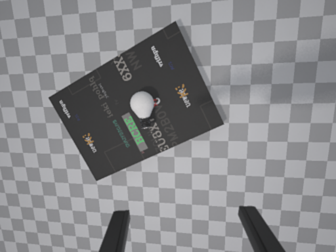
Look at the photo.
Vertical direction from the gripper's centerline to the bulb near (x=142, y=108) in wrist view - Up
lateral correction for the bulb near (x=142, y=108) - Left by 3.2 cm
the bulb near (x=142, y=108) forward distance from tips along the gripper's axis - 11.8 cm
hand-cam up/down offset from the gripper's centerline to the book near (x=111, y=114) - Up by 0.4 cm
the book near (x=111, y=114) forward separation from the gripper tips along the gripper's axis - 14.8 cm
the book near (x=111, y=114) L/R of the gripper - Left
